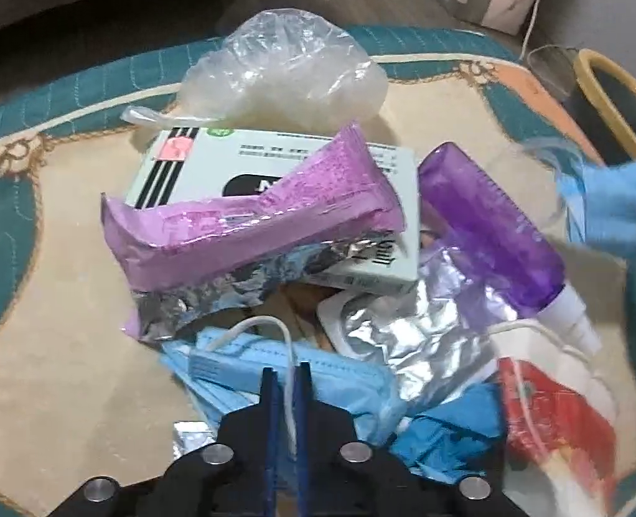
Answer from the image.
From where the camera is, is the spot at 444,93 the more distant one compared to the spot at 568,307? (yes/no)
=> Yes.
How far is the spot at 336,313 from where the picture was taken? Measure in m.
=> Approximately 0.161 m.
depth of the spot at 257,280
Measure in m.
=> Approximately 0.135 m.
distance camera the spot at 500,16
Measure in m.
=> Approximately 0.814 m.
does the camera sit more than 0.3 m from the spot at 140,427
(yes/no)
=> No.
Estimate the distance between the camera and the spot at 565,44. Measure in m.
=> Approximately 0.759 m.
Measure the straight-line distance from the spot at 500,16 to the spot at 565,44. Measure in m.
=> Approximately 0.194 m.
